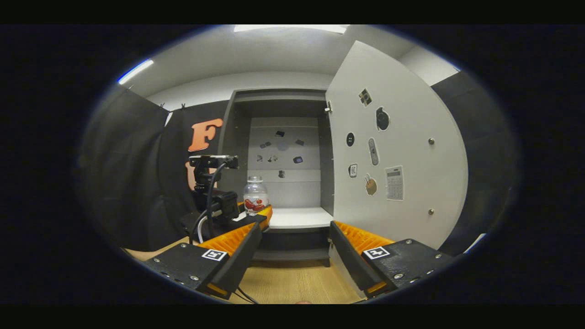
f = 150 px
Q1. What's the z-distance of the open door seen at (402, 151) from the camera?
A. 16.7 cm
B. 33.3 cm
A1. A. 16.7 cm

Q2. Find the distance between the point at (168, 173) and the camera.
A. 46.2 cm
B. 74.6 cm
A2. B. 74.6 cm

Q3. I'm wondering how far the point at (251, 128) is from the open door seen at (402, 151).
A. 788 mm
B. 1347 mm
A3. A. 788 mm

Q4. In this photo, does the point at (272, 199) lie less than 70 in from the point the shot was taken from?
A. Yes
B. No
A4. A. Yes

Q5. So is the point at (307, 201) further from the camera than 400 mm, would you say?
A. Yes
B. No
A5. A. Yes

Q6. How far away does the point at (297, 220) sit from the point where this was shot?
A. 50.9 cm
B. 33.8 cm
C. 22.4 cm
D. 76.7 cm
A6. A. 50.9 cm

